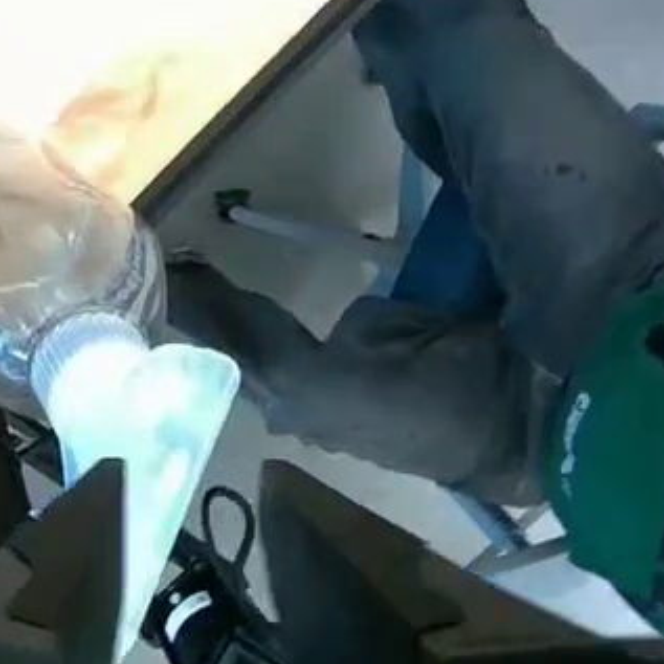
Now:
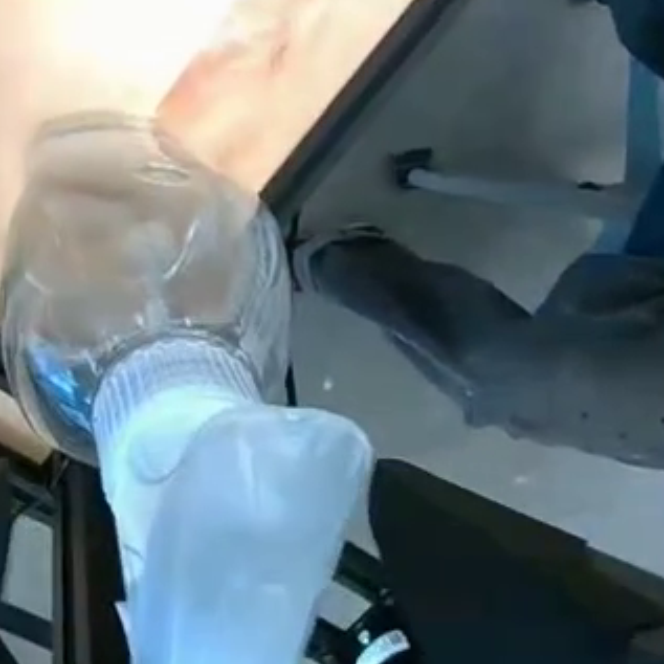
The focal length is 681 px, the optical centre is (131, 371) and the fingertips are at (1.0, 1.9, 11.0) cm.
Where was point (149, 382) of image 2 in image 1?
[79, 341]
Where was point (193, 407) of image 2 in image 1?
[123, 358]
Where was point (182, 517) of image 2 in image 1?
[121, 426]
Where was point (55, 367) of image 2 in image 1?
out of view
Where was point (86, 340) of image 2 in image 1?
[18, 310]
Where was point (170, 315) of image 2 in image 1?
[85, 295]
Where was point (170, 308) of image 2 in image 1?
[84, 291]
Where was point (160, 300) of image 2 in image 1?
[75, 284]
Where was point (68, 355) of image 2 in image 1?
[3, 321]
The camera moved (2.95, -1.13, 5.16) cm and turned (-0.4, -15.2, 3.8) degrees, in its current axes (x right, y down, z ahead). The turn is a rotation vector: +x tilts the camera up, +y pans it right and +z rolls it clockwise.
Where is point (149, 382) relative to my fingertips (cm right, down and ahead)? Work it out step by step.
Same point in image 1: (79, 341)
Lens distortion: small
Corrected for the turn = (79, 341) rotated by (0.4, 15.2, -3.8) degrees = (259, 333)
Parallax in x = 259 - 149 = 110 px
Pixels from centre = 259 - 131 = 128 px
Depth = (focal length * move right - pixels from centre * move ahead) / parallax = (681 * 2.95 - 128 * 5.16) / 110 = (2008.95 - 660.48) / 110 = 1348.47 / 110 = 12.3 cm
Right of the camera = (x - centre x) * depth / focal length = (149 - 131) * 12.3 / 681 = 0.3 cm
Down from the camera = (y - centre y) * depth / focal length = (382 - 371) * 12.3 / 681 = 0.2 cm
Offset = (right, down, depth) - fingertips = (0.3, 0.2, 12.3) - (1.0, 1.9, 11.0) = (-0.7, -1.7, 1.3) cm
If I closed now, would that point be between the fingertips? no
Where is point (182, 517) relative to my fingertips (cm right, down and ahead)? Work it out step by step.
Same point in image 1: (121, 426)
Lens distortion: small
Corrected for the turn = (121, 426) rotated by (0.4, 15.2, -3.8) degrees = (309, 417)
Parallax in x = 309 - 182 = 127 px
Pixels from centre = 309 - 131 = 178 px
Depth = (focal length * move right - pixels from centre * move ahead) / parallax = (681 * 2.95 - 178 * 5.16) / 127 = (2008.95 - 918.48) / 127 = 1090.47 / 127 = 8.6 cm
Right of the camera = (x - centre x) * depth / focal length = (182 - 131) * 8.6 / 681 = 0.6 cm
Down from the camera = (y - centre y) * depth / focal length = (517 - 371) * 8.6 / 681 = 1.8 cm
Offset = (right, down, depth) - fingertips = (0.6, 1.8, 8.6) - (1.0, 1.9, 11.0) = (-0.4, -0.1, -2.4) cm
If I closed now, would that point be between the fingertips? yes
